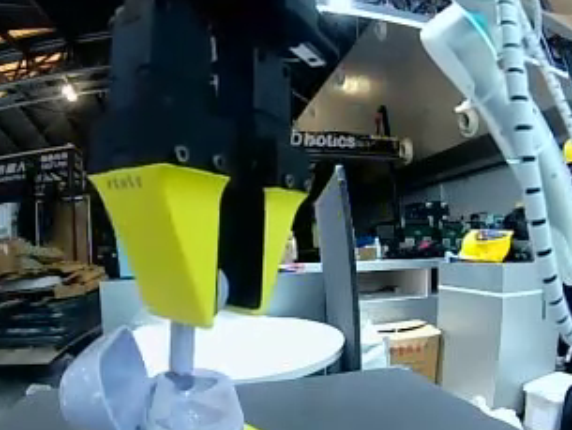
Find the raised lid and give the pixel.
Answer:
(105, 383)

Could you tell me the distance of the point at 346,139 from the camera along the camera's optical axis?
632.9cm

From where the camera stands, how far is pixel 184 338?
94 millimetres

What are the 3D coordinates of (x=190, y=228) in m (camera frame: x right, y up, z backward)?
(-0.020, -0.003, -0.083)

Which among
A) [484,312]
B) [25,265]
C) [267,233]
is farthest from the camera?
[25,265]

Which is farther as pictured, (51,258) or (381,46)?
(381,46)

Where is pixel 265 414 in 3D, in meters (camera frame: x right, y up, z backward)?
(-0.019, -0.269, -0.492)

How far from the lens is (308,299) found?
140.0 cm

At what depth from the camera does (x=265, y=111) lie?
0.117 metres

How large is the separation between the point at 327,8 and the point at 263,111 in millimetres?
3682

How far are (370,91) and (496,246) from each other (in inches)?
178.29

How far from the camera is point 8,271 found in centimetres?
255.4

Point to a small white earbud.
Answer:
[184, 348]

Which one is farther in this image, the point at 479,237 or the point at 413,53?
the point at 413,53

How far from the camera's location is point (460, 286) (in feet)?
7.032

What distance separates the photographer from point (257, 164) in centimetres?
11.3

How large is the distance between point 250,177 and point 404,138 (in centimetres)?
635.2

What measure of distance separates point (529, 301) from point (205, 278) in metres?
2.245

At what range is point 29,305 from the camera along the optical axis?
2436 mm
